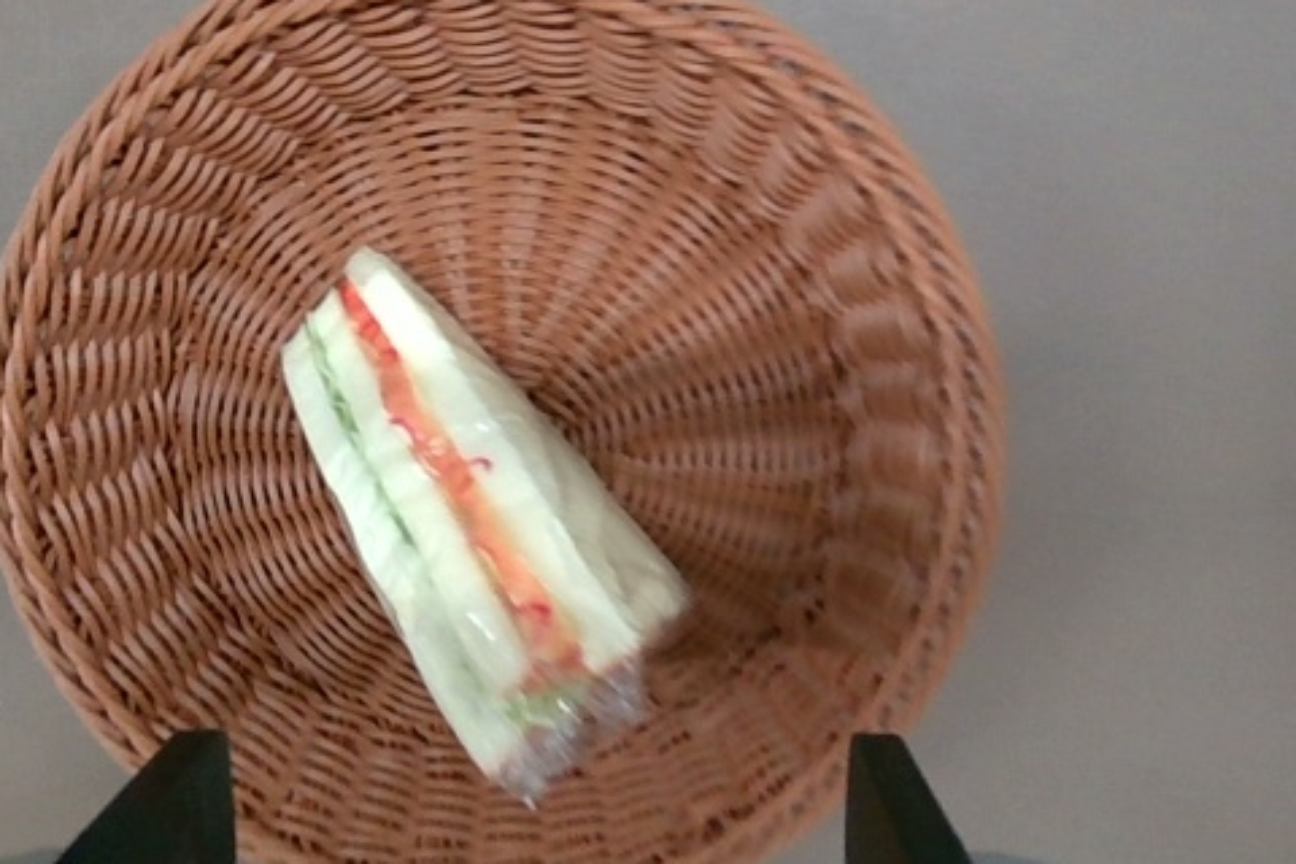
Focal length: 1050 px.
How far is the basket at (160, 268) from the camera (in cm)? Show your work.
Physical size ≈ 29.0 cm
Edges: (77, 122), (908, 728)
Apparent size = √((908 - 77)² + (728 - 122)²) = 1028 px
Depth = focal length · physical size / apparent size = 1050 · 29.0 / 1028 = 29.6 cm
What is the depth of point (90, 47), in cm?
32.9
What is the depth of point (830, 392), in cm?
33.7
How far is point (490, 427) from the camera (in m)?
0.266
